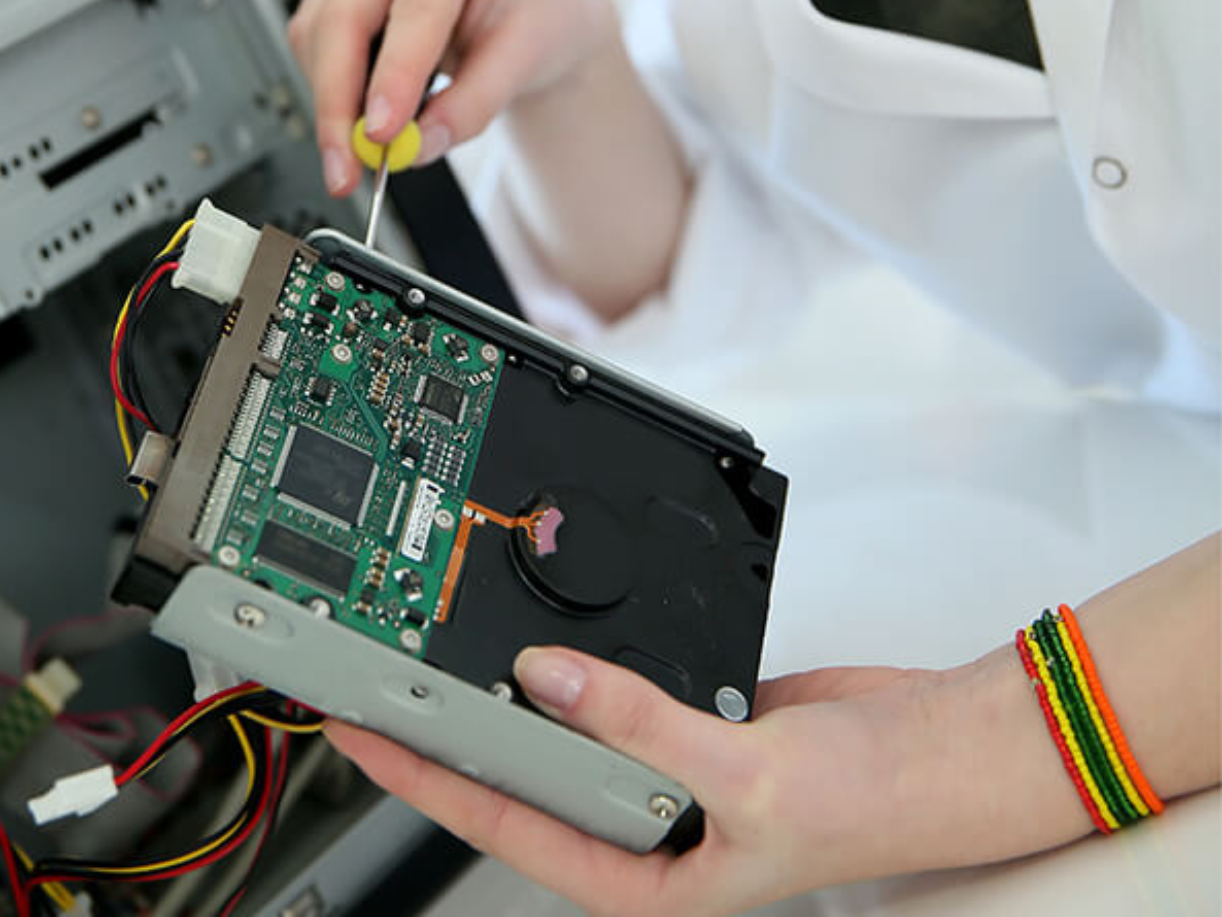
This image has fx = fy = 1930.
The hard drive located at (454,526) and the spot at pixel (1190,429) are 0.270 meters apart.
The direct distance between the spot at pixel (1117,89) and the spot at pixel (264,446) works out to 0.261 meters.
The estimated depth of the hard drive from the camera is 0.433 meters.
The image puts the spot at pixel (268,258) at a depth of 0.430 meters.
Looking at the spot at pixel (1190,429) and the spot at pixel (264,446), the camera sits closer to the spot at pixel (264,446).
